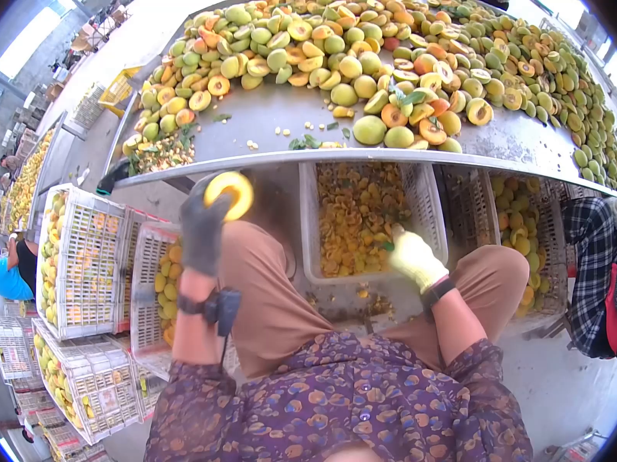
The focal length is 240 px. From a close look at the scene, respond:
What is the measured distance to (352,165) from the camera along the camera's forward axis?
0.89 meters

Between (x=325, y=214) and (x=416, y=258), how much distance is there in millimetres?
449

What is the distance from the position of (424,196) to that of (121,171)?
0.88 metres

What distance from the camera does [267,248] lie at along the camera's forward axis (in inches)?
16.87

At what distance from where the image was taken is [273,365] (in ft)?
1.25

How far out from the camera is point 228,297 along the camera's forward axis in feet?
0.97

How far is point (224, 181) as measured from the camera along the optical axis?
0.32 m

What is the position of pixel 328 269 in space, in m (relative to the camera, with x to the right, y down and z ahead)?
(0.062, 0.119, 0.728)

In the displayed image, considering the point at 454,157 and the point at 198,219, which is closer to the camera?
the point at 198,219

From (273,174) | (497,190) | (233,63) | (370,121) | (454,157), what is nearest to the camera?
(454,157)

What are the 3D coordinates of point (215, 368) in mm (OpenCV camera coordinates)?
(-152, 226, 322)

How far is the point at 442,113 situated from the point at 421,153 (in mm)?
145

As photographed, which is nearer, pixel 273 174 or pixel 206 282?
pixel 206 282

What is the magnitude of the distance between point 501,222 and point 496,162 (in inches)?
13.00

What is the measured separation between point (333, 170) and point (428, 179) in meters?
0.42

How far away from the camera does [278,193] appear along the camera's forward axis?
87.2 centimetres

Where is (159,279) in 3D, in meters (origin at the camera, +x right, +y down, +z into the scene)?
(-0.548, 0.176, 0.741)

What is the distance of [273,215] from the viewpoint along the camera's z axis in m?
0.79

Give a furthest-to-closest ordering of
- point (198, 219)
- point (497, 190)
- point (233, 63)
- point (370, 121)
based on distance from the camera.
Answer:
point (497, 190) → point (233, 63) → point (370, 121) → point (198, 219)

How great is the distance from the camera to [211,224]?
0.29 metres

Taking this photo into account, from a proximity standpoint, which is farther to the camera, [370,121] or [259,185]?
[259,185]

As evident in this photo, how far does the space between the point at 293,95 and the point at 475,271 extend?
0.60 metres

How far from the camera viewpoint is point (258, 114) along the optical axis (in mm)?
552
